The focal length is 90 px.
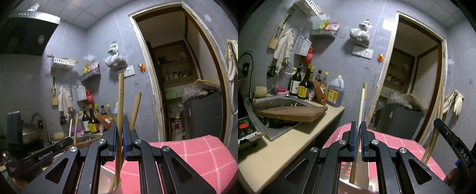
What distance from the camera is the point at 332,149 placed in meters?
0.069

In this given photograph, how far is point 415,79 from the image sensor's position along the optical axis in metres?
1.677

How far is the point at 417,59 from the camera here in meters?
1.656

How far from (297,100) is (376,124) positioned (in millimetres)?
1523

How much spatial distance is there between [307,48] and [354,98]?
2.055ft

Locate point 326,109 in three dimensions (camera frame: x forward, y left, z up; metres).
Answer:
(0.480, 0.172, -0.046)

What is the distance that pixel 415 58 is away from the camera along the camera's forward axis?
1735mm

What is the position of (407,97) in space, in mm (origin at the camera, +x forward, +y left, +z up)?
(1205, -742, 55)

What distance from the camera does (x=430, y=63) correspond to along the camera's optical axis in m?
1.129

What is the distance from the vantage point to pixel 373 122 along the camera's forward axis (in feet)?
5.865

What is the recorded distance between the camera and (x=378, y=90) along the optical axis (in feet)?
2.522

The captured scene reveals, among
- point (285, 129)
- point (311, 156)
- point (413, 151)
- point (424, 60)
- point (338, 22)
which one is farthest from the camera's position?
point (424, 60)

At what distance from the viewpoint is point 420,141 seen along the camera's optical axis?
80.7 cm

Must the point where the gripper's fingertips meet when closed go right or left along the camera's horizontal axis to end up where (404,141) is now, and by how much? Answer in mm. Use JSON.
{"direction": "right", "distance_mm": 259}

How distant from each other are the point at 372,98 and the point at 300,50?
748 mm

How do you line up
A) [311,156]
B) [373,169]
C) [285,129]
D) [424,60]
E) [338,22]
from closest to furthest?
[311,156] < [373,169] < [285,129] < [338,22] < [424,60]

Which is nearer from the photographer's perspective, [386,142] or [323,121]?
[386,142]

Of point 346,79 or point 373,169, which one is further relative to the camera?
point 346,79

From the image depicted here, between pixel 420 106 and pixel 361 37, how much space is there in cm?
118.4

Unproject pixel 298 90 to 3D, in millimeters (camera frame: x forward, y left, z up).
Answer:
(587, 449, 78)

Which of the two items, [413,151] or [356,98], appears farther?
[356,98]

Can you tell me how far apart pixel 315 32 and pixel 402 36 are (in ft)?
5.492

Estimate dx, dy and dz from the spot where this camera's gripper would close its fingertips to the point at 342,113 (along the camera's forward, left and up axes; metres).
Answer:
(0.678, 0.135, -0.084)

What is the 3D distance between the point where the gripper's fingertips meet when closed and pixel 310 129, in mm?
275

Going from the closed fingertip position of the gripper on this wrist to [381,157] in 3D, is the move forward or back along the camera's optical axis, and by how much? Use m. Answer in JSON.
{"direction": "back", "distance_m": 0.072}

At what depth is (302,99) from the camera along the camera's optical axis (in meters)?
0.606

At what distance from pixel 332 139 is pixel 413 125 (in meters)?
1.238
